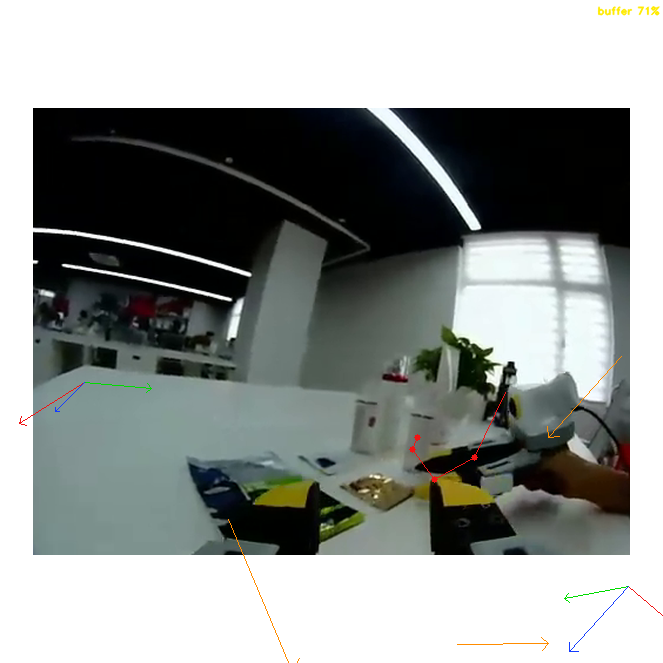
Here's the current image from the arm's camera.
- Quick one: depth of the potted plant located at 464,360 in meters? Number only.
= 0.9
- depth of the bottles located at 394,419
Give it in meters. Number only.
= 0.4
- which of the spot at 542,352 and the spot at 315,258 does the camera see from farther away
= spot at 315,258
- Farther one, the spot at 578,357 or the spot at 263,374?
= spot at 263,374
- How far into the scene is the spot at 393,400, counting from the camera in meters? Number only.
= 0.4
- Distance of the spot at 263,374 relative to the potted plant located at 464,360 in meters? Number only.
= 2.2
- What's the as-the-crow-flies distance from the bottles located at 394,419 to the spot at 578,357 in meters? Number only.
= 2.2
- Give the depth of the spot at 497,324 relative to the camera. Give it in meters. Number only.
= 2.0
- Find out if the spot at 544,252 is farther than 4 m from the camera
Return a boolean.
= false
